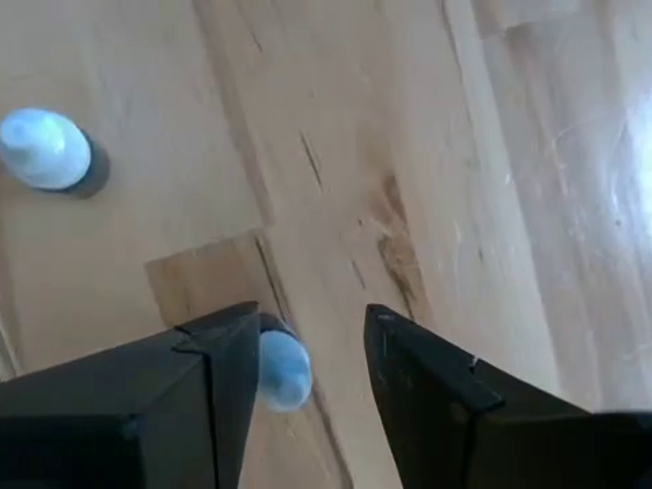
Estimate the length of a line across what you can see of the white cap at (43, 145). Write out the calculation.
Physical size ≈ 1.7 cm
Endpoints: (35, 186), (50, 111)
Apparent size = √((50 - 35)² + (186 - 111)²) = 76 px
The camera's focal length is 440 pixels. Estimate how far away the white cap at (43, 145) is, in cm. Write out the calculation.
Distance = focal length × physical size / apparent size = 440 × 1.7 / 76 = 9.8 cm
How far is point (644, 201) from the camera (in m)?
0.169
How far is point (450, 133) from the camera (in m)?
0.154
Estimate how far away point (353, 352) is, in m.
0.151
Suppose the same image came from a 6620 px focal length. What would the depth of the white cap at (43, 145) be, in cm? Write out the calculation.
Distance = focal length × physical size / apparent size = 6620 × 1.7 / 76 = 148.1 cm
